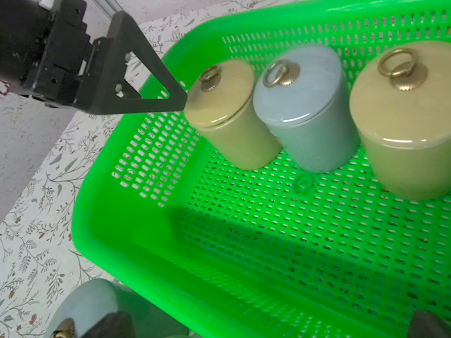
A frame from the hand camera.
Q: Toward which side of the photo does the blue-grey canister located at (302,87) have to be moved to sit in line with the gripper?
A) left
B) right
A: A) left
Q: On which side of the gripper does the green basket located at (293,262) appear in the picture, right or left?
A) left
B) right
A: B) right
Q: Vertically in the frame, which direction is the blue-grey canister from the green basket located at (293,262): down or up?
A) up
B) down
A: A) up
